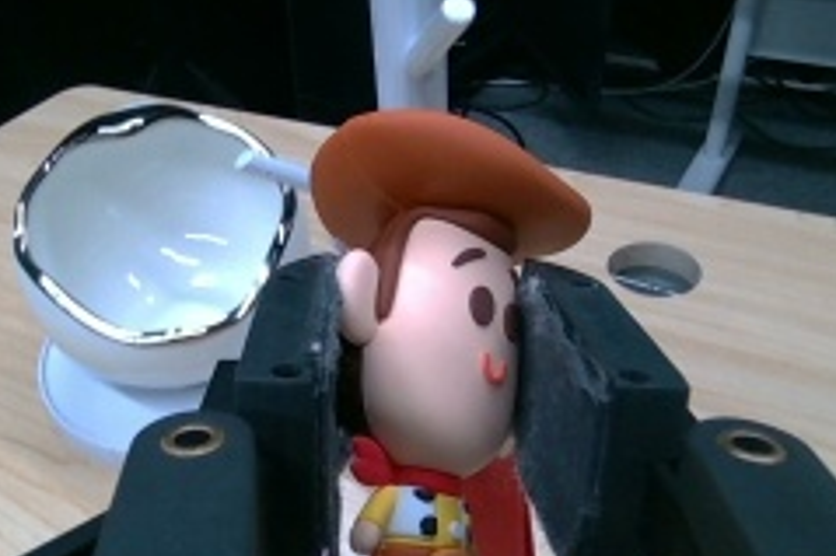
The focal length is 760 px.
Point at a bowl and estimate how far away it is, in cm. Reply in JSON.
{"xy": [152, 253], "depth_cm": 39.7}
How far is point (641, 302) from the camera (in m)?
0.40
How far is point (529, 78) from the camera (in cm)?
202.9
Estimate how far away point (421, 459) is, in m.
0.09
